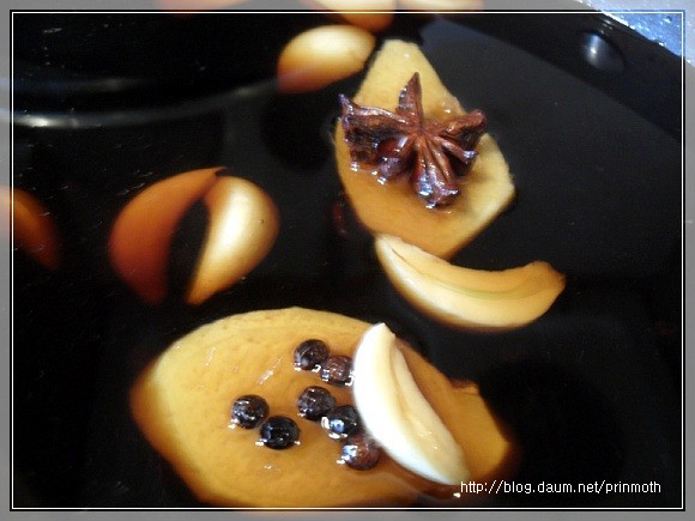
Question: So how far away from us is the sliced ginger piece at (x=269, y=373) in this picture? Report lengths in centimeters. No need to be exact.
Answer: 16 cm, roughly.

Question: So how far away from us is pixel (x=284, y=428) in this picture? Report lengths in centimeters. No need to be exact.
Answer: 16 cm, roughly.

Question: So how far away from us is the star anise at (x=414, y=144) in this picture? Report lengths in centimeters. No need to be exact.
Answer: 18 cm, roughly.

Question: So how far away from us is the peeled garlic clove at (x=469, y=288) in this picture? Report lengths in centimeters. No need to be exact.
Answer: 17 cm, roughly.

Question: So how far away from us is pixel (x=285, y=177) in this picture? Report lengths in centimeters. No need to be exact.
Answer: 19 cm, roughly.

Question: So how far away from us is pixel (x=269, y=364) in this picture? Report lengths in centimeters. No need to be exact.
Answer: 16 cm, roughly.

